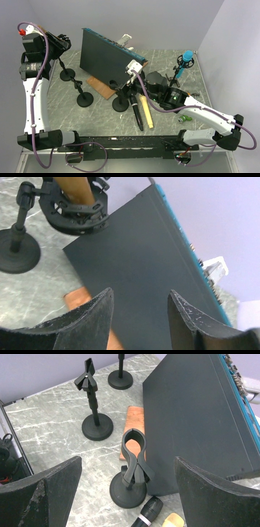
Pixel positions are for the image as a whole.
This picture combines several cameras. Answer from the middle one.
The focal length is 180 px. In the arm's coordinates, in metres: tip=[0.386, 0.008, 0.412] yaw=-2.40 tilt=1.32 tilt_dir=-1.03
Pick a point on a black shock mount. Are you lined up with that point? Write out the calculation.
Black shock mount: pixel (77, 203)
Spot straight below the gripper: (46, 322)
Offset right in the picture ~ -0.045 m (measured parallel to the ground, though from here the point appears right of the landing spot)
Offset up in the picture ~ 0.116 m
Picture right, in the arm's axes = (cos(yaw), sin(yaw)) = (cos(-2.40), sin(-2.40)) = (-0.737, -0.675)
Picture up, in the arm's axes = (-sin(yaw), cos(yaw)) = (0.675, -0.737)
Move = offset right * picture right + offset up * picture up = -0.045 * (-0.737, -0.675) + 0.116 * (0.675, -0.737) = (0.111, -0.055) m
Goal = tip + move = (0.386, 0.008) + (0.111, -0.055) = (0.497, -0.047) m
Distance to move = sqrt(0.111**2 + (-0.055)**2) = 0.124 m
Lined up (within 0.02 m)? 0.124 >= 0.02, so no
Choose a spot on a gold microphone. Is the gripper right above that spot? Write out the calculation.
Gold microphone: pixel (72, 182)
Spot straight below the gripper: (46, 322)
Offset right in the picture ~ -0.059 m (measured parallel to the ground, though from here the point appears right of the landing spot)
Offset up in the picture ~ 0.118 m
Picture right, in the arm's axes = (cos(yaw), sin(yaw)) = (cos(-2.40), sin(-2.40)) = (-0.737, -0.675)
Picture up, in the arm's axes = (-sin(yaw), cos(yaw)) = (0.675, -0.737)
Move = offset right * picture right + offset up * picture up = -0.059 * (-0.737, -0.675) + 0.118 * (0.675, -0.737) = (0.123, -0.047) m
Goal = tip + move = (0.386, 0.008) + (0.123, -0.047) = (0.509, -0.039) m
Distance to move = sqrt(0.123**2 + (-0.047)**2) = 0.132 m
Lined up (within 0.02 m)? 0.132 >= 0.02, so no
